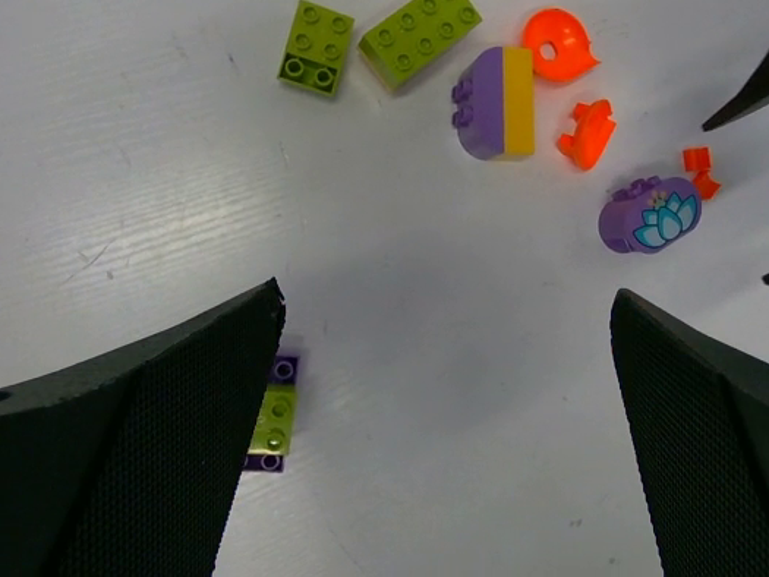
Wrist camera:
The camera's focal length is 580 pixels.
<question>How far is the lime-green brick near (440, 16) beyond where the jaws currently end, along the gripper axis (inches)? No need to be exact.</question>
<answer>Approx. 8 in.</answer>
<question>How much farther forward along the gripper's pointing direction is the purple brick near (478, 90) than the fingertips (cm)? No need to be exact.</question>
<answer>Approx. 19 cm.</answer>
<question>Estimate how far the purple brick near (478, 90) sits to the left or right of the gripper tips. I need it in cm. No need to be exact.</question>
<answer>Right by 1 cm.</answer>
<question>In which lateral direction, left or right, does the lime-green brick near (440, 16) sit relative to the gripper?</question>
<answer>Left.</answer>
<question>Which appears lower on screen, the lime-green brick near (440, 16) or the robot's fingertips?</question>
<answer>The robot's fingertips.</answer>
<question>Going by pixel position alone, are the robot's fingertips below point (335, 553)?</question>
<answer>No.</answer>
